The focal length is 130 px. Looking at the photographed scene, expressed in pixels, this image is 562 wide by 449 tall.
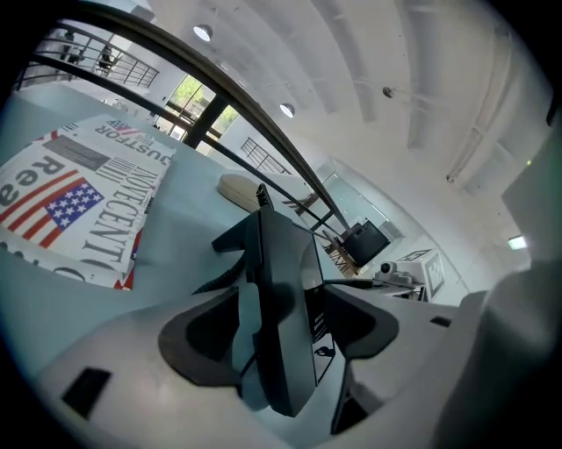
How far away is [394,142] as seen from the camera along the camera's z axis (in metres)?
2.465

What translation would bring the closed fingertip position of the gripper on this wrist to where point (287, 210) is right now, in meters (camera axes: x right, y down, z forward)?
(0.021, -0.123, 0.592)

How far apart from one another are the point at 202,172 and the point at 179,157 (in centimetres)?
7.1

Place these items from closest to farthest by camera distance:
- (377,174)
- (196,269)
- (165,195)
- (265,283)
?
(265,283) → (196,269) → (165,195) → (377,174)

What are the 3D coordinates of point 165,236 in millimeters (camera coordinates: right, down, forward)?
(-137, 15, 126)

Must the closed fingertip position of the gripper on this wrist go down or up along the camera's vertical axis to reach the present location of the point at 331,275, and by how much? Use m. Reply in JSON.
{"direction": "down", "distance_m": 0.143}

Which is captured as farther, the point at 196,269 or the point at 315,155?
the point at 315,155

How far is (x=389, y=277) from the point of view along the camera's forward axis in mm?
165

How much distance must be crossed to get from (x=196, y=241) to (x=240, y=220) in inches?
4.88

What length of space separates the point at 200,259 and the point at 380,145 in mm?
4254

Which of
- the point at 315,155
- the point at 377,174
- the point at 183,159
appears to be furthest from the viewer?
the point at 315,155

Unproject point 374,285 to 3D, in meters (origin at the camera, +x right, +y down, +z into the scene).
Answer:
(0.151, 0.101, 0.181)

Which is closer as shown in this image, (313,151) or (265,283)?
(265,283)

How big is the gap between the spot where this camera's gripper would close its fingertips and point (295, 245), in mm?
35

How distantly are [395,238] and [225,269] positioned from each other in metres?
5.526

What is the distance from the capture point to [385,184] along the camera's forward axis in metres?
2.577

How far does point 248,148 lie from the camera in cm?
525.1

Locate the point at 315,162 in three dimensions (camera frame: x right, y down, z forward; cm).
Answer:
(106.7, -196.2, 395.3)

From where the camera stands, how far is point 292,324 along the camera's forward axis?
9.3 centimetres

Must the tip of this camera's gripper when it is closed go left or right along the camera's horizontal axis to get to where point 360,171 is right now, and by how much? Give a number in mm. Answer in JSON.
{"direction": "right", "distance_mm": 1984}

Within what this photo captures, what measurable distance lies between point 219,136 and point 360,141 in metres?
5.525

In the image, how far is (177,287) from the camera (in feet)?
0.334

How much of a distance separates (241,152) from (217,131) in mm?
1462

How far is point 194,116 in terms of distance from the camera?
403.0 centimetres

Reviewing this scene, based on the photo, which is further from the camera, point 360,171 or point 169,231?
point 360,171

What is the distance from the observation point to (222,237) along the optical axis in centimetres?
15.3

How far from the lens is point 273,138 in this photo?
558 mm
